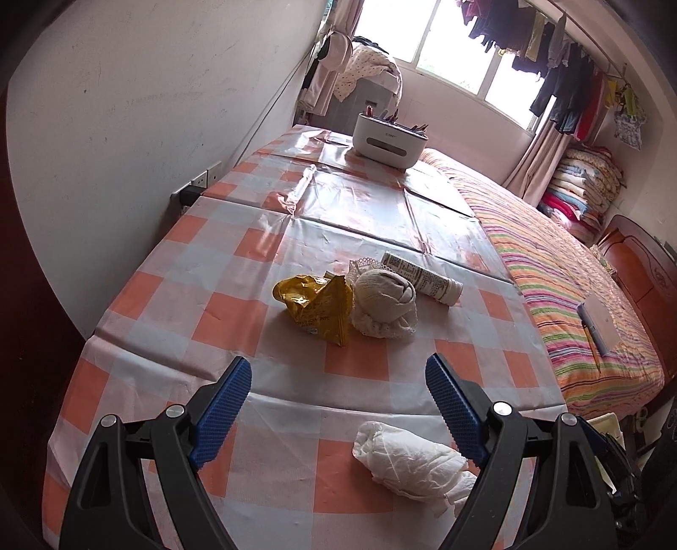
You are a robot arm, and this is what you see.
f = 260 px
Of the two, the surface at (x=307, y=434) and the surface at (x=523, y=163), which is closest to the camera?
A. the surface at (x=307, y=434)
B. the surface at (x=523, y=163)
A.
What's the distance to the surface at (x=321, y=402) from the camera position?
A. 38.4 centimeters
B. 18.0 centimeters
C. 81.8 centimeters
B.
How far away from the viewer does the surface at (x=193, y=118) sit?
A. 202.4 centimeters
B. 20.8 centimeters
C. 44.3 centimeters
D. 94.7 centimeters
C.
How far is the surface at (x=237, y=465) from me, looking through this camera?
A. 1.3 centimeters
B. 2.8 centimeters
C. 6.0 centimeters
D. 12.9 centimeters
D.
Camera-to-surface at (x=468, y=327) range?
A. 121.2 centimeters
B. 58.8 centimeters
C. 13.9 centimeters
D. 28.6 centimeters
D.
